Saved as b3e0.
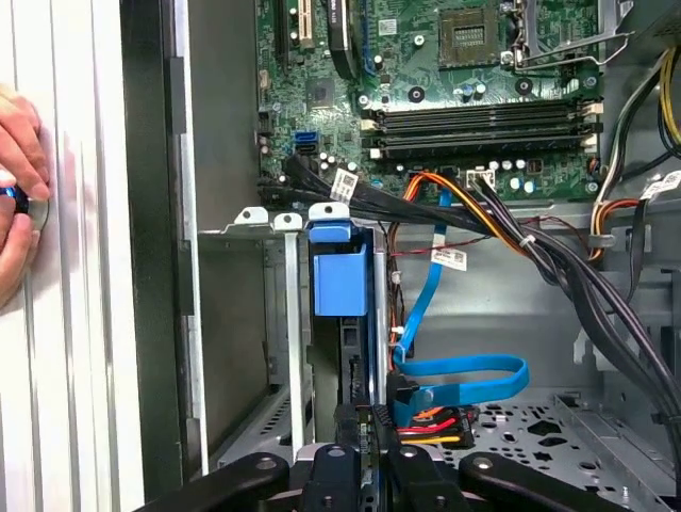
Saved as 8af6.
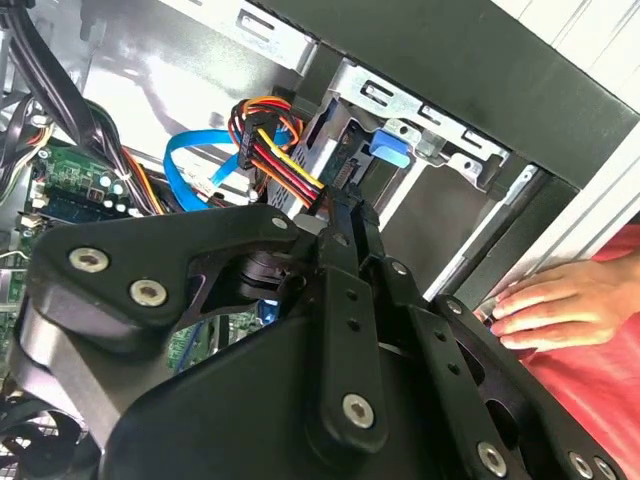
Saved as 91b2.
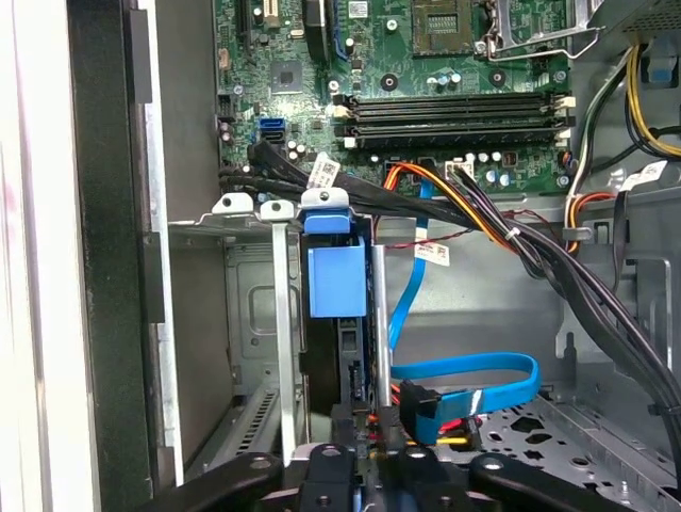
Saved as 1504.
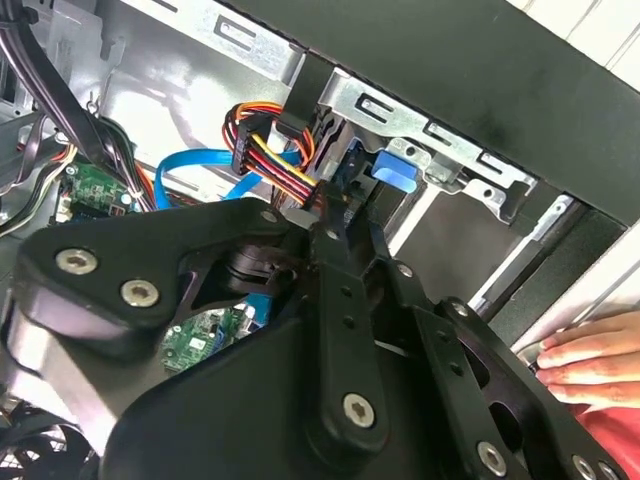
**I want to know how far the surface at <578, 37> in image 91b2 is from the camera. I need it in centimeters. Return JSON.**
{"result_cm": 27.6}

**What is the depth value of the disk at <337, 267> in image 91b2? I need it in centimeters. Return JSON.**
{"result_cm": 15.9}

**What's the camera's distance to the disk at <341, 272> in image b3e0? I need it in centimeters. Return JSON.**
{"result_cm": 18.1}

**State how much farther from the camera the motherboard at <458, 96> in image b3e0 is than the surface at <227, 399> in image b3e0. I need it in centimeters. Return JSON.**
{"result_cm": 5.8}

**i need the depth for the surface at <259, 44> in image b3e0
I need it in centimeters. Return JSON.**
{"result_cm": 32.7}

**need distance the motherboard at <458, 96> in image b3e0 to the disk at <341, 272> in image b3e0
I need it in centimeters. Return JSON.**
{"result_cm": 19.7}

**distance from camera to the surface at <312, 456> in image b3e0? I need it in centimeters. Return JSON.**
{"result_cm": 11.2}

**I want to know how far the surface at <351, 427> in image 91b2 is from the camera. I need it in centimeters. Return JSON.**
{"result_cm": 13.8}

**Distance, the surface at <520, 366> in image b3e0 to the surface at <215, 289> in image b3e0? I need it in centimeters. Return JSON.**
{"result_cm": 16.7}

